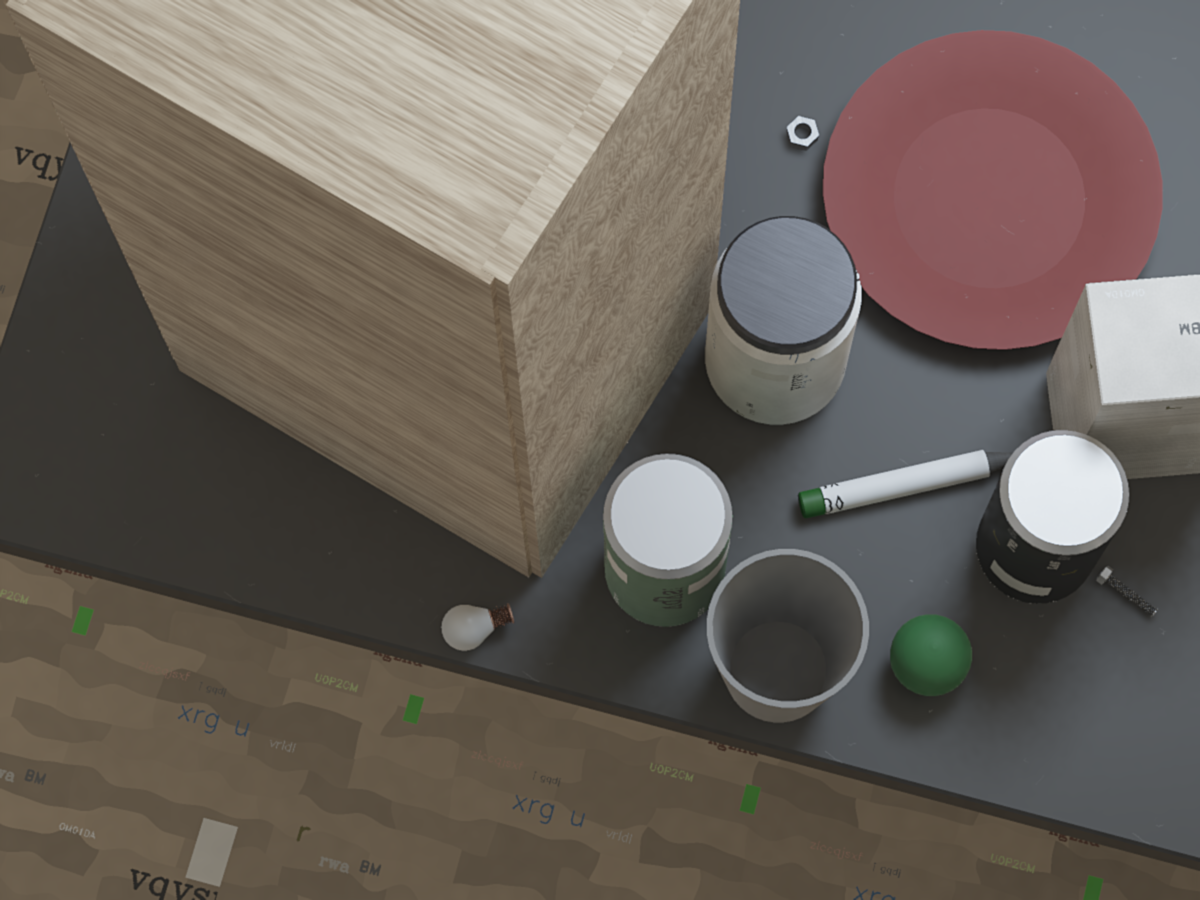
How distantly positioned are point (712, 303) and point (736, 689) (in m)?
0.20

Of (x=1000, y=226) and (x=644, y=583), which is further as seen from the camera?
(x=1000, y=226)

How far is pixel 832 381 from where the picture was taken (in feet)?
5.47

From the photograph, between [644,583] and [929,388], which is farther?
[929,388]

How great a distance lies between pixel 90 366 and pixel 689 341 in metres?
0.34

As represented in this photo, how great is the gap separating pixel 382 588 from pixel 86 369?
210 millimetres

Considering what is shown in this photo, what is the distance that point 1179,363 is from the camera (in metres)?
1.55

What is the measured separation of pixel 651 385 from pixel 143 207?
0.36 metres

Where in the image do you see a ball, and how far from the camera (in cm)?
[930, 655], 163.1 cm

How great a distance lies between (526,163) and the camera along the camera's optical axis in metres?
1.22

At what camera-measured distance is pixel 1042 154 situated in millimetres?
1748

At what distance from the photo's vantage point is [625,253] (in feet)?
4.59

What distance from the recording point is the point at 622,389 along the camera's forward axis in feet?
5.24

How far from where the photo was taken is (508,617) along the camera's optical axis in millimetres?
1665

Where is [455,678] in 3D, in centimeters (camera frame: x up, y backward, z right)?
(-17.5, -234.8, -11.0)

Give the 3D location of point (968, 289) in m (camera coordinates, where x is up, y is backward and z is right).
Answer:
(0.090, -1.726, 0.207)

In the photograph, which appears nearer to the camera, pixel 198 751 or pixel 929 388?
pixel 929 388

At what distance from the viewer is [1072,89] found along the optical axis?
174.8cm

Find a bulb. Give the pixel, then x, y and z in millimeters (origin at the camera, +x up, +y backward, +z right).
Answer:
[472,625], at (-95, -1657, -69)
